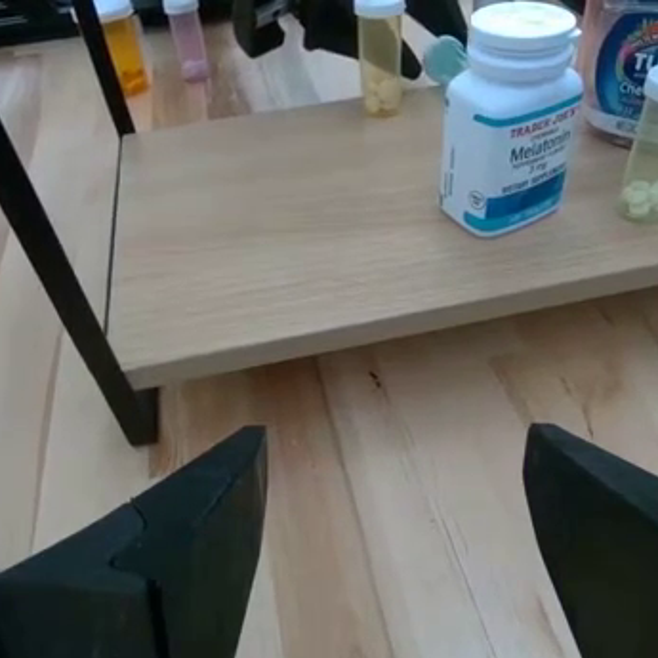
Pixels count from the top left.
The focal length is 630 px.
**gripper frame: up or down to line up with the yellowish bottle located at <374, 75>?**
Up.

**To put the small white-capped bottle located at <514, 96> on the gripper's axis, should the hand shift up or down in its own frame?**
Up.

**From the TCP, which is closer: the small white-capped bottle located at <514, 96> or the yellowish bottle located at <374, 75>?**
The small white-capped bottle.

